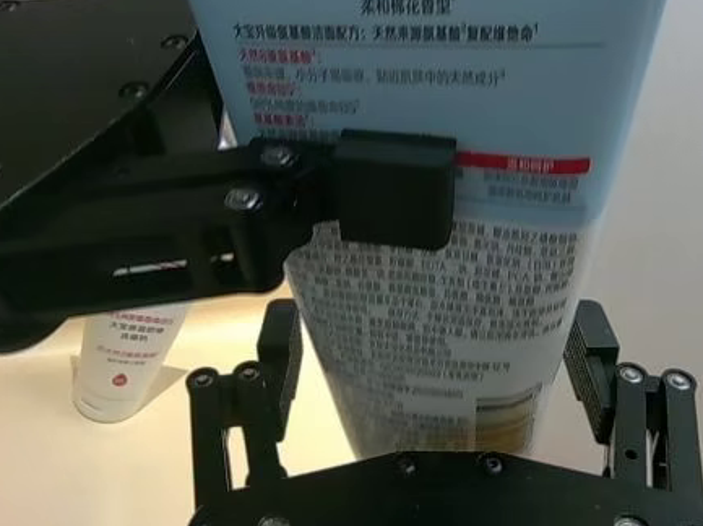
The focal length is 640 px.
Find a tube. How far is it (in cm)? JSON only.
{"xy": [127, 343], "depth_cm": 39.6}
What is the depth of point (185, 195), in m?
0.079
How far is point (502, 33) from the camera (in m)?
0.065
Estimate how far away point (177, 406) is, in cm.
46.4
